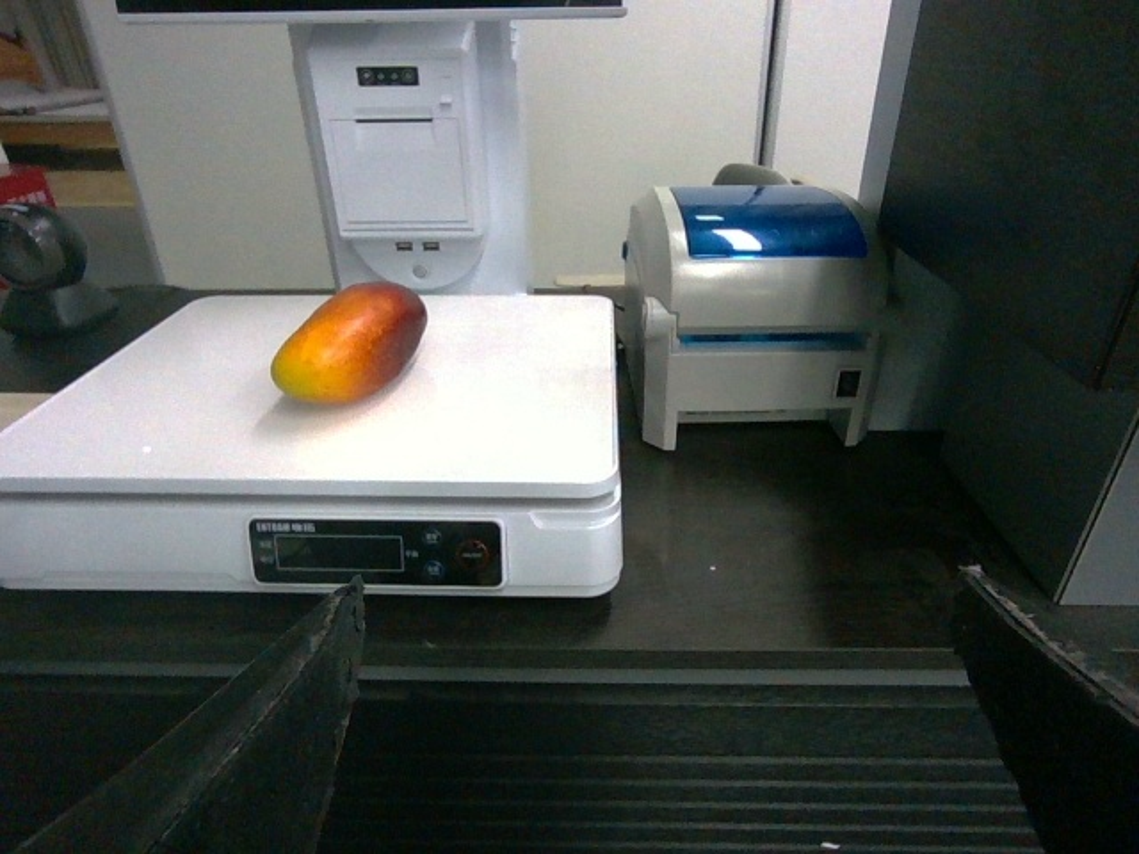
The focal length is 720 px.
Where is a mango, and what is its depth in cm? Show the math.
Pixel: (351, 344)
Endpoints: (316, 309), (391, 383)
Size in the image = sqrt((391 - 316)^2 + (383 - 309)^2) = 105 px
Physical size ≈ 6.0 cm
Distance = focal length * physical size / size in the image = 720 * 6.0 / 105 = 41.1 cm
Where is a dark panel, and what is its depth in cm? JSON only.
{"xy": [1033, 267], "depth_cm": 32.0}
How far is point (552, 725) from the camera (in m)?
0.408
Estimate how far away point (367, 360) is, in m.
0.412
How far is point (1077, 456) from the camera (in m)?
0.382
